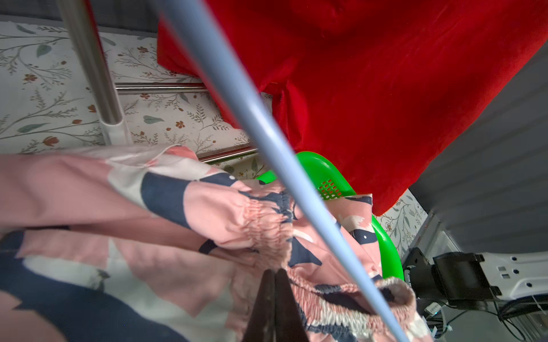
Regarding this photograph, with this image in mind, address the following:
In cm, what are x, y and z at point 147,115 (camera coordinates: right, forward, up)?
(-22.4, 34.2, 9.3)

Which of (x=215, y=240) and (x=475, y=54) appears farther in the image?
(x=475, y=54)

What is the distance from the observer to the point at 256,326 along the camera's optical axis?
2.46 inches

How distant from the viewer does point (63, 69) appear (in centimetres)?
31.5

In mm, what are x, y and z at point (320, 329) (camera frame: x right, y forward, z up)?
(26, 104, -81)

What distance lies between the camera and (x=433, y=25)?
0.220 meters

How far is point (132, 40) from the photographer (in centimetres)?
40.5

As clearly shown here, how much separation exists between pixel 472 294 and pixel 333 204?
0.904 ft

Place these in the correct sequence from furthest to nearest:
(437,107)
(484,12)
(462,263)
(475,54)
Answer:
(462,263), (437,107), (475,54), (484,12)

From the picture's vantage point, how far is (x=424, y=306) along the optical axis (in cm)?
43.1

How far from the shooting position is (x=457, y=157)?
1.813ft

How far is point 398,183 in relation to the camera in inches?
14.21

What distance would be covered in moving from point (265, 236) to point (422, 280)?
437mm

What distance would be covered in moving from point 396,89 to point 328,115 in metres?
0.106

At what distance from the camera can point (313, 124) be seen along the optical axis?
1.210 ft

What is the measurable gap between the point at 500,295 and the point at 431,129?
0.891ft

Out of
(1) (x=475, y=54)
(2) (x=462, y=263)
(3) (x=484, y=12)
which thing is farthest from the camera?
(2) (x=462, y=263)

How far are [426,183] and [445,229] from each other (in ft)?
0.498

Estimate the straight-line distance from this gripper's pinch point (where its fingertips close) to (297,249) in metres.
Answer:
0.065

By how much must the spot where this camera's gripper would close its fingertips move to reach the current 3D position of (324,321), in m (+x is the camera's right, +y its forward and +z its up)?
(0.028, 0.010, -0.027)

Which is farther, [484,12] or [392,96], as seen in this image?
[392,96]

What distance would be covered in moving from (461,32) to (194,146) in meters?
0.399

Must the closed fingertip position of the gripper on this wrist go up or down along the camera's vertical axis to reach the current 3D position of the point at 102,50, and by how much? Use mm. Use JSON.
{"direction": "up", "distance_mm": 161}

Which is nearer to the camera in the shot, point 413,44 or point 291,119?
point 413,44

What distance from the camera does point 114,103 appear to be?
0.233m

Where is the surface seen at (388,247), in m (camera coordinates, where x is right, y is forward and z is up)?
(0.198, 0.333, -0.125)

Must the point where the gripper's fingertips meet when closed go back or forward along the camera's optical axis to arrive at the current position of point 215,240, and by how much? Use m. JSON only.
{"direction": "forward", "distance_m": 0.039}
